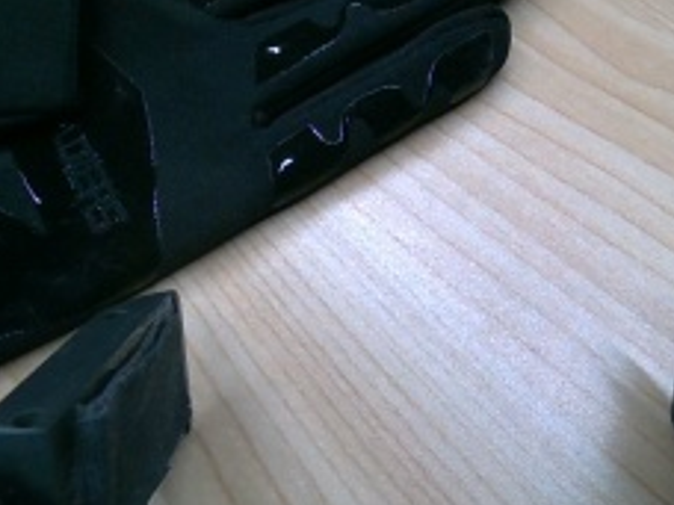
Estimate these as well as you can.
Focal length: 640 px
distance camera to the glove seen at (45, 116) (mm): 126
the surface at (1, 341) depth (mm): 112
